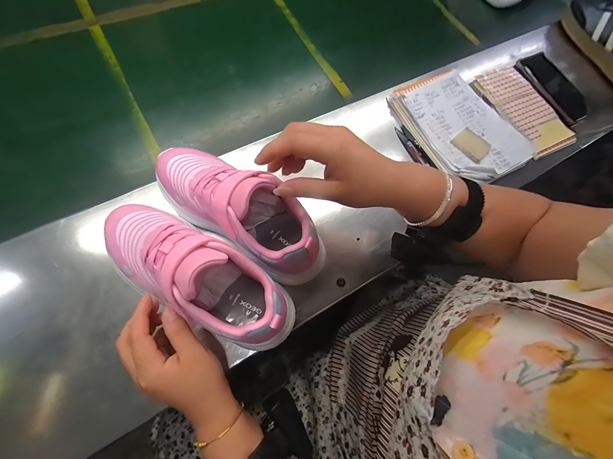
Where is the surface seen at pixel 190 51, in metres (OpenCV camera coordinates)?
(-0.208, -0.319, 0.468)

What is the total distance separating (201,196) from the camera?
11.11 inches

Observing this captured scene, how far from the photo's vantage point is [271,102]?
46.6 centimetres

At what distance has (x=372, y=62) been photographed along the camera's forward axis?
2.261 ft

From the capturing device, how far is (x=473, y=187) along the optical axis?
0.266 metres

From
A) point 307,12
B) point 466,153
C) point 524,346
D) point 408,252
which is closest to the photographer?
point 524,346

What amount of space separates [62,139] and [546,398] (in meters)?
1.245

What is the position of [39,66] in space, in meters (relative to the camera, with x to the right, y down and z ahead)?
(-0.788, -0.481, 0.770)

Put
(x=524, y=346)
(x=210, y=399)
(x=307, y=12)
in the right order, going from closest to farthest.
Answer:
(x=524, y=346) < (x=210, y=399) < (x=307, y=12)

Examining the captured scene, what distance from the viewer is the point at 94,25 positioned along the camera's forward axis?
1.540 ft

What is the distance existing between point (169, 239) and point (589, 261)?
34.3cm

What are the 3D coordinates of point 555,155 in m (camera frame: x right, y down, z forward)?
(0.436, -0.131, 0.457)

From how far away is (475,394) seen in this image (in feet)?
0.561

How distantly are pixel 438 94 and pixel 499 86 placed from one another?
0.136 meters

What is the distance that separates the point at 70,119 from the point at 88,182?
21.0 centimetres

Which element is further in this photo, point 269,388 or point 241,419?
point 269,388

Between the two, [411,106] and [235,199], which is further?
[411,106]

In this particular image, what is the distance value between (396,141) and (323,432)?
1.446ft

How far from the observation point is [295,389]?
409 mm

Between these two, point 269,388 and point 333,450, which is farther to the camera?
point 269,388

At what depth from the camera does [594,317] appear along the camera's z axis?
0.152 meters

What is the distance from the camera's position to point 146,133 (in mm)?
410

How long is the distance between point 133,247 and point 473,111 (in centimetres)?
56.0
